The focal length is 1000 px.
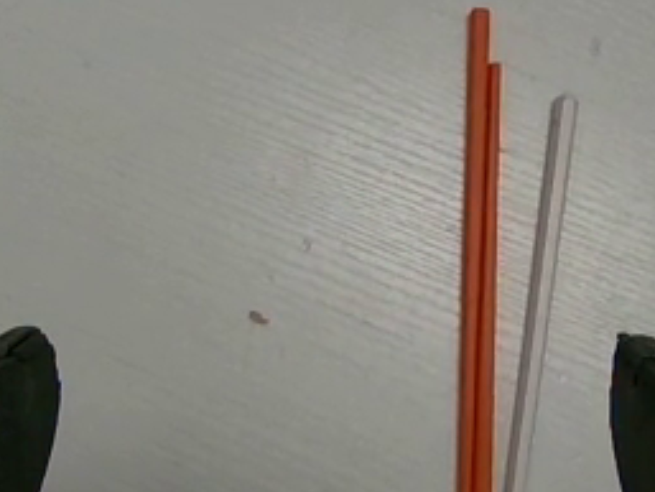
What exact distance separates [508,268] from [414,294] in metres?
0.034

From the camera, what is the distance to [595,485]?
1.088ft

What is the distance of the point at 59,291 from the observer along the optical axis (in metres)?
0.340

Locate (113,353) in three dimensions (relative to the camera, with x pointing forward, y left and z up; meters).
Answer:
(0.338, 0.071, -0.036)

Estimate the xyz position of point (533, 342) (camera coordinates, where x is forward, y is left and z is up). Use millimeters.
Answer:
(335, -70, -33)

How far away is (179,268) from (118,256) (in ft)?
0.070

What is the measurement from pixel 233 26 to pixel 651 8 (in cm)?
14.9

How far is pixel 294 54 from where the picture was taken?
351mm

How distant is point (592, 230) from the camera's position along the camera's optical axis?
1.125 feet

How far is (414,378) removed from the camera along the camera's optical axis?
33.6 centimetres

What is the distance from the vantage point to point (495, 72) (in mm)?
348

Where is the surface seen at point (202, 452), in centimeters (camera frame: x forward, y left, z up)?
(33.3, 4.1, -6.8)

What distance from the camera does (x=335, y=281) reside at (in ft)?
1.117

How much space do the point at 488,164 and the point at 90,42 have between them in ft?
0.475

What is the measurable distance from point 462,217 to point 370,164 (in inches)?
1.44

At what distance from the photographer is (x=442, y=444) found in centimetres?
33.4

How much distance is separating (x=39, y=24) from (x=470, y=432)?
0.204m

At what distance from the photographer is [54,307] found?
34.0cm
